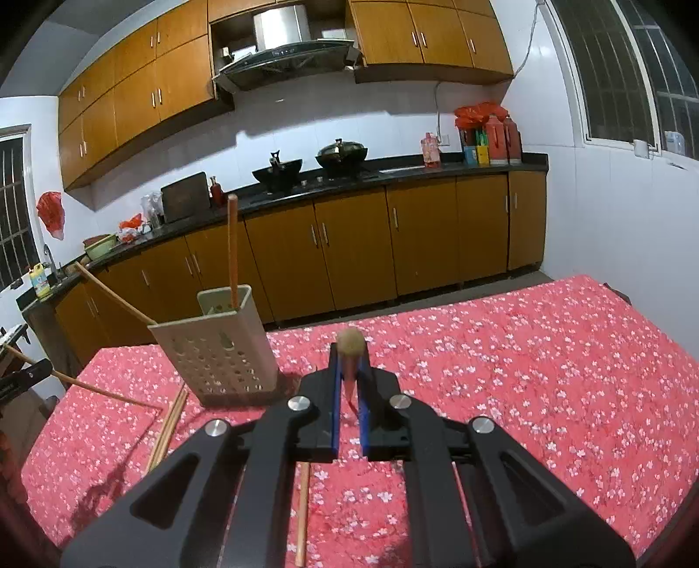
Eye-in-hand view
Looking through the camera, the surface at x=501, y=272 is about 5.3 feet away.
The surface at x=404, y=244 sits 4.8 feet from the camera.
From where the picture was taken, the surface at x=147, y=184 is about 5.3 feet away.
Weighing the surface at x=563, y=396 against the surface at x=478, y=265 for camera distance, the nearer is the surface at x=563, y=396.
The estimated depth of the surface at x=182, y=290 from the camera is 4.7 feet.
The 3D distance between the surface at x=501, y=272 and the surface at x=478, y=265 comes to 0.7 feet.
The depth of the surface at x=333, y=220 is 4.5 feet.
